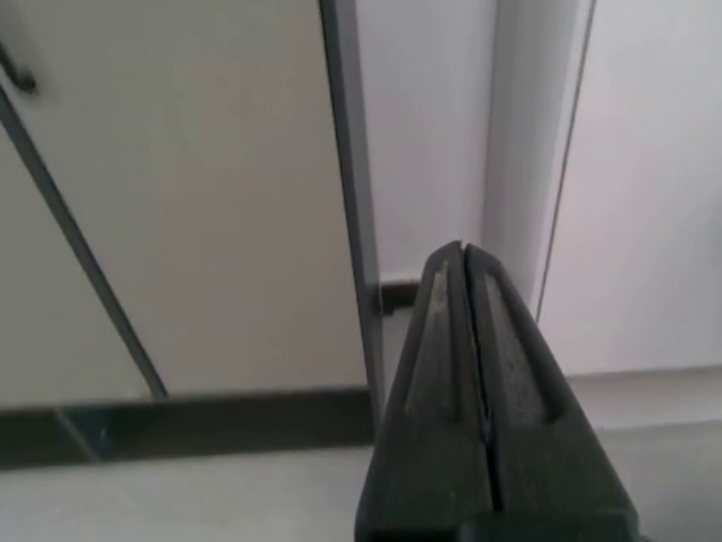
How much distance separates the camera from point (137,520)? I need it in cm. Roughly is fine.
61 centimetres
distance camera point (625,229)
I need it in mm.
439 millimetres
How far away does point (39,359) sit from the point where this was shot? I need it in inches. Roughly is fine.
21 inches
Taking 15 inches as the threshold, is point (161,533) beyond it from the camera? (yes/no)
Yes
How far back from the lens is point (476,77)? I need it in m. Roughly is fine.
0.62 metres
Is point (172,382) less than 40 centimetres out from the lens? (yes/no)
No
